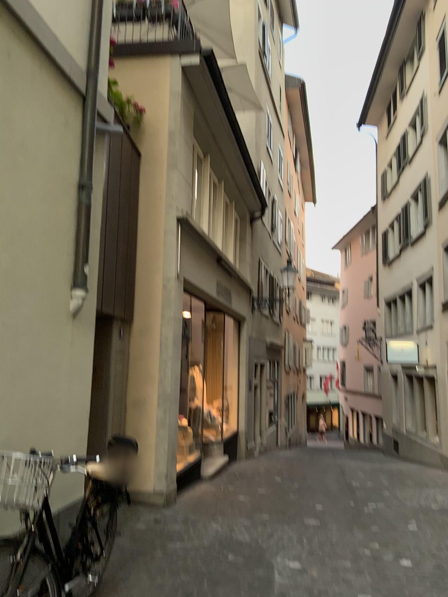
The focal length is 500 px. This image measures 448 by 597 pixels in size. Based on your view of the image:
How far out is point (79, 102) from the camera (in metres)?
3.99

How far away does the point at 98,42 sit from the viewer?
13.4ft

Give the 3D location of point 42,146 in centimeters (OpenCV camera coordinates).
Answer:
(-125, -102, 341)

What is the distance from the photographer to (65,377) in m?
3.72

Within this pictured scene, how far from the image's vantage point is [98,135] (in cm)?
408

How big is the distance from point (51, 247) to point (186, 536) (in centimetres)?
307

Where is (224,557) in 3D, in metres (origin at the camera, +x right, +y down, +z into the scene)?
(-0.01, 2.31, 4.42)

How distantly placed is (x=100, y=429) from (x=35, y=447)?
3.41ft

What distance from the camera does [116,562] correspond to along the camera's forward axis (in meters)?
4.17

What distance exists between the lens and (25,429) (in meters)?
3.17

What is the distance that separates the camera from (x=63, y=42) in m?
3.72

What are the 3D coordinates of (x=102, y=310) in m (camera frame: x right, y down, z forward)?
(-1.04, 0.11, 4.26)

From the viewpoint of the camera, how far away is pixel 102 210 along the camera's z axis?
4.20 metres

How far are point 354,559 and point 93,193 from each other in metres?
3.95

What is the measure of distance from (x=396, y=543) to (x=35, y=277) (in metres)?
4.15

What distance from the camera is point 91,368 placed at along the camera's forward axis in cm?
416
